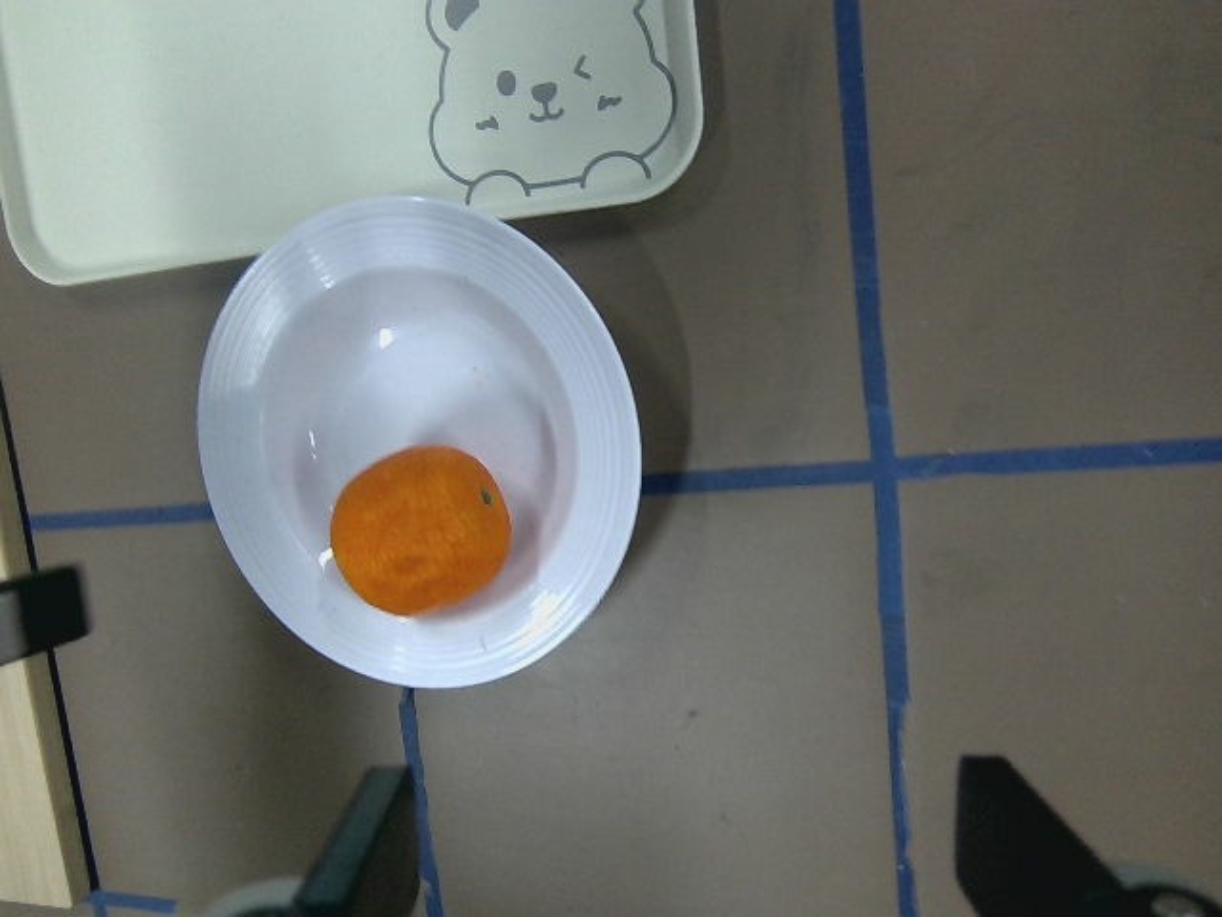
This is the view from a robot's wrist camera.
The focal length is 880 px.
Q1. A crop window starts centred on the image; to bring it closer to the orange at pixel (422,526), should it slide left or right?
A1. left

Q2. If someone claimed the orange at pixel (422,526) is larger than the white round plate at pixel (401,323), would they be in error?
A2. yes

Q3. If a slot were cut just big enough for the white round plate at pixel (401,323) to pass through lying flat, could the orange at pixel (422,526) also pass through it?
A3. yes

